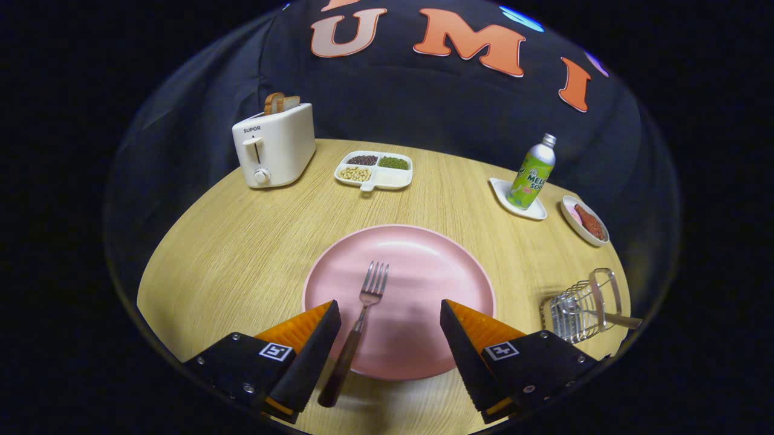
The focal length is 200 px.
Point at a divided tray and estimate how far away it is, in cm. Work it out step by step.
Position in the image: (396, 177)
Edges: (334, 171), (412, 171)
Apparent size = 412 - 334 = 78 px
True size: about 15.8 cm
Depth = focal length * true size / apparent size = 200 * 15.8 / 78 = 40.5 cm
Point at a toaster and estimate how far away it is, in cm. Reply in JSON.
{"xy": [276, 147], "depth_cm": 25.4}
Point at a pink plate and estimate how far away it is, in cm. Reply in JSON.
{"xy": [423, 272], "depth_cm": 23.0}
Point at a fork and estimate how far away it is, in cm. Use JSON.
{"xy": [357, 326], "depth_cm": 15.7}
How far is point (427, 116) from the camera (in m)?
0.518
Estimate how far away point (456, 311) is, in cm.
12.1
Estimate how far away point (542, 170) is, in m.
0.275
